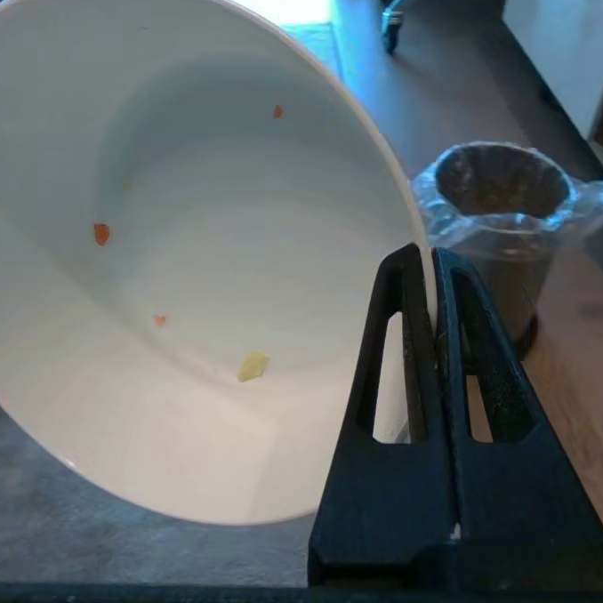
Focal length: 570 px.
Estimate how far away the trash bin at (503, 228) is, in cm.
76.5
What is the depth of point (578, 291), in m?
1.075
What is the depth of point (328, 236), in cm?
15.9
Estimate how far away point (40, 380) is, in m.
0.150
